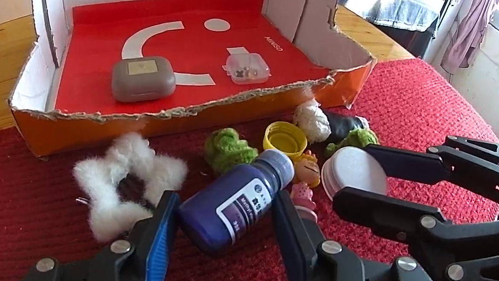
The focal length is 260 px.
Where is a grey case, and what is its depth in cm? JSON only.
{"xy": [143, 80], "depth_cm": 18.6}
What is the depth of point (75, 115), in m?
0.12
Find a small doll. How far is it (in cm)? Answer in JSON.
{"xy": [307, 172], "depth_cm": 15.3}
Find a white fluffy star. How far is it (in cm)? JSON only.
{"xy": [126, 181], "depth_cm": 14.5}
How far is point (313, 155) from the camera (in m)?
0.16
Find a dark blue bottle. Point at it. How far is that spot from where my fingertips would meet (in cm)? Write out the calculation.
Where the fingertips would meet: at (224, 199), depth: about 13.1 cm
Dark blue bottle: at (238, 202), depth: about 9.7 cm
Ahead = object depth - fingertip depth = 9.7 - 13.1 = -3.4 cm
Right of the fingertips: about 0.5 cm
Down from the fingertips: about -0.7 cm
Total distance = sqrt(ahead^2 + right^2 + down^2) = sqrt((-3.4)^2 + 0.5^2 + (-0.7)^2) = 3.5 cm
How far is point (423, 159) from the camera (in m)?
0.12
